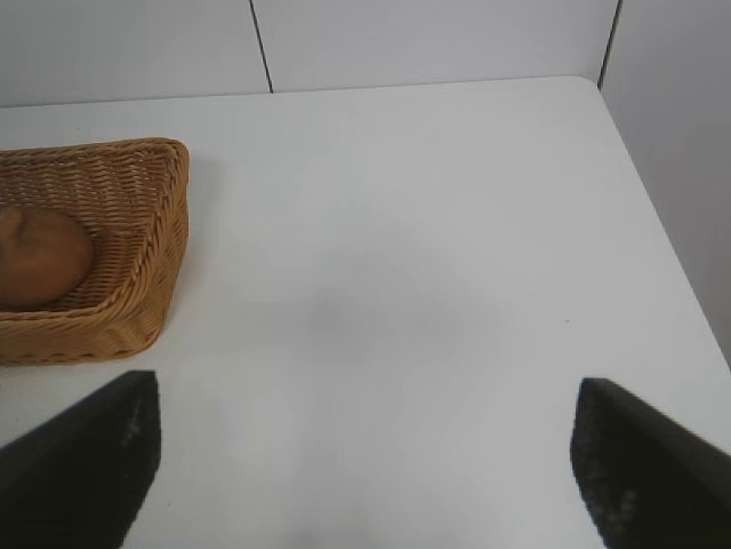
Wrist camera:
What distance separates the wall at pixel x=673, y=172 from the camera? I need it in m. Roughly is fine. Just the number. 0.63
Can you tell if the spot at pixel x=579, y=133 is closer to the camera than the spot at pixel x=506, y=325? no
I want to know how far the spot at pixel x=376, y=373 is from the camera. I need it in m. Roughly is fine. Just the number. 0.42
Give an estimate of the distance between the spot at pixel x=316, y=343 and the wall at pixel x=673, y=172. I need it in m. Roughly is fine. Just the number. 0.45
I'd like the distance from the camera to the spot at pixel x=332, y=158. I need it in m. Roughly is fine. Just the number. 0.59
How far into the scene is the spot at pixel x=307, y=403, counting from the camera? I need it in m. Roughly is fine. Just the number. 0.40
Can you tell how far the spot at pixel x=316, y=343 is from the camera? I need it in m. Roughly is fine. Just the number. 0.44
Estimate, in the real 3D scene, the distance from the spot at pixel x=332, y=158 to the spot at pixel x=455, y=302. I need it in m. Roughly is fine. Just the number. 0.22
